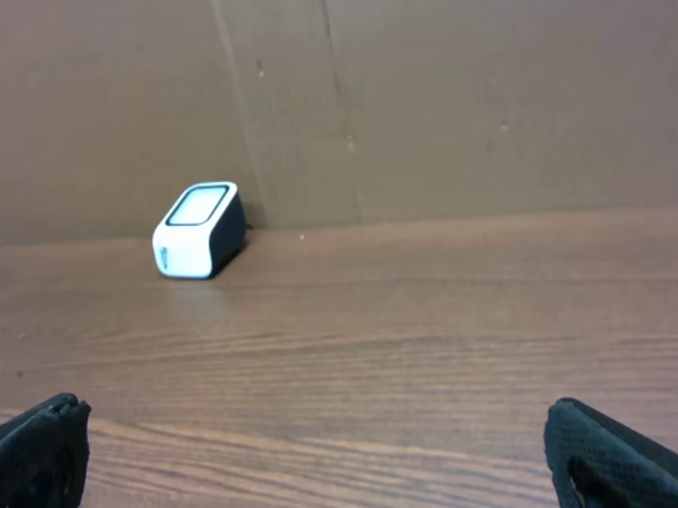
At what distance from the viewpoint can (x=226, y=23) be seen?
567mm

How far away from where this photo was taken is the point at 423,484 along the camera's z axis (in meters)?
0.28

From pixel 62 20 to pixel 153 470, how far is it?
62.7 centimetres

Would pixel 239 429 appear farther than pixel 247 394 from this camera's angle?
No

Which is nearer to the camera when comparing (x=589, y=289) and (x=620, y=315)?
(x=620, y=315)

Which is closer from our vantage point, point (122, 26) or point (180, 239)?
point (180, 239)

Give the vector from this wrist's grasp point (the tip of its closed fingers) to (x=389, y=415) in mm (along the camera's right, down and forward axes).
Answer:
(39, 82, 237)

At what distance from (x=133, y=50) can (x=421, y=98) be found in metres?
0.40

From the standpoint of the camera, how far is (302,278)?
1.758 feet

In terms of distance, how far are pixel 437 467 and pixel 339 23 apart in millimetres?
478

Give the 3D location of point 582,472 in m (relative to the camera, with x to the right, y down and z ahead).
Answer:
(0.044, 0.040, 0.084)

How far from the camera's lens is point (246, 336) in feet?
1.48

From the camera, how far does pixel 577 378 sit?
33.3cm

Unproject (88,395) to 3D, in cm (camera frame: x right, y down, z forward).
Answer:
(-22.8, 12.9, 40.8)

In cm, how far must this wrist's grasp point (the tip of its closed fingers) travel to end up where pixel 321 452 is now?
24.0

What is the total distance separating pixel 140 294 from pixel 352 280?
0.28 m

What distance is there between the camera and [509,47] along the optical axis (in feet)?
1.65

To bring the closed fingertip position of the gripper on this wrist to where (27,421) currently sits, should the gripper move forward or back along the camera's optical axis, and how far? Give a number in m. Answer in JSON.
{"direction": "back", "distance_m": 0.018}

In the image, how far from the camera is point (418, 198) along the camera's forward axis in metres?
0.62

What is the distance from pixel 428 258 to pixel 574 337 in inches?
7.41

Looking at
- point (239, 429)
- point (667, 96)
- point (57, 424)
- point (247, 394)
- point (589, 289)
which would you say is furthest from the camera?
point (667, 96)

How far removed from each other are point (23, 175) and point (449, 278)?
0.77 m

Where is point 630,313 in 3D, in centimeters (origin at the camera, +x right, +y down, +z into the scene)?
(24.2, 5.0, 38.4)

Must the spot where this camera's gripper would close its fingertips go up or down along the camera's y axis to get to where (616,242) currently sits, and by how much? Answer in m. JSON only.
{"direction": "up", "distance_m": 0.047}

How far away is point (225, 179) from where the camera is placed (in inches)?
26.77

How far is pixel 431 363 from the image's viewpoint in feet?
1.22

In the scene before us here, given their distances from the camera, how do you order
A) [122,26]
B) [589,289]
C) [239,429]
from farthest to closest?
[122,26]
[589,289]
[239,429]
